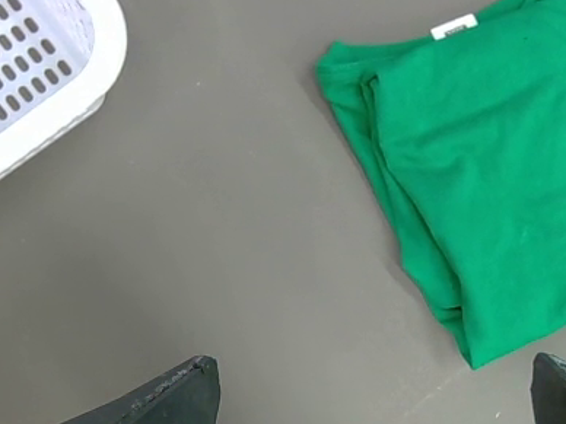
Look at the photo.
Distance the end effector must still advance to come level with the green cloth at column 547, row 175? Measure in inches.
That'd be 8.4 in.
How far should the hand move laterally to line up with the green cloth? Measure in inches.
For the green cloth: 4.4 in to the right.
